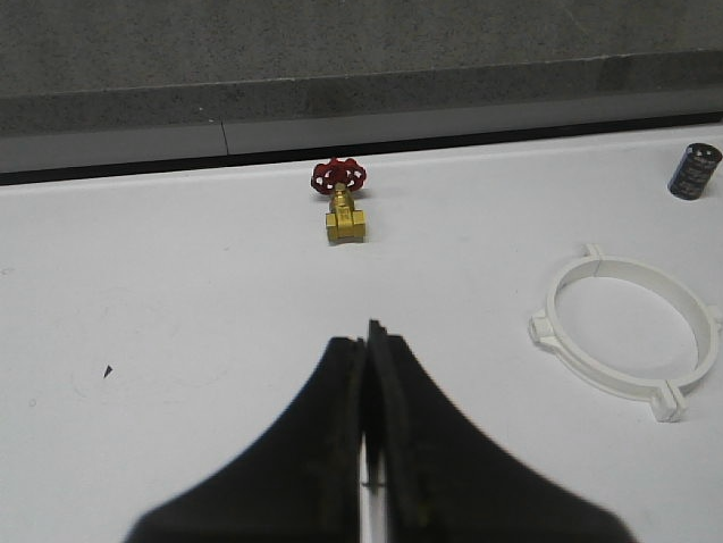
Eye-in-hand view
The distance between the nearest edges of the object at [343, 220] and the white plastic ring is 6.2 in.
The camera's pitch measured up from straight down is 41 degrees.
